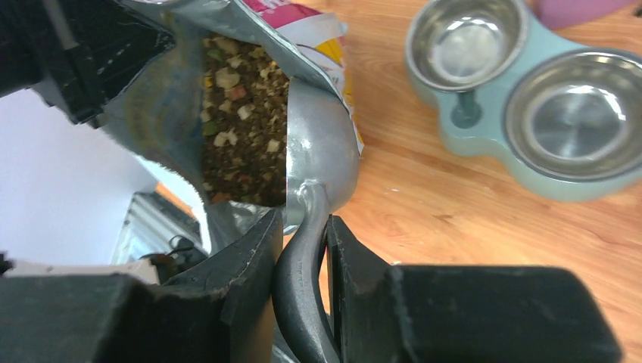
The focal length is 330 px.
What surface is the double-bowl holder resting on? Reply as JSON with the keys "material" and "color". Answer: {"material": "wood", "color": "light brown"}
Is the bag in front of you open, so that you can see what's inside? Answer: Yes, the bag is open and its contents are visible.
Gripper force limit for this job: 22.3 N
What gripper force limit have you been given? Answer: 22.3 N
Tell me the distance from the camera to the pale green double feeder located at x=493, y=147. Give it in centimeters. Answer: 36.4
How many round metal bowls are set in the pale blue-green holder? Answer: There are two round metal bowls in the holder.
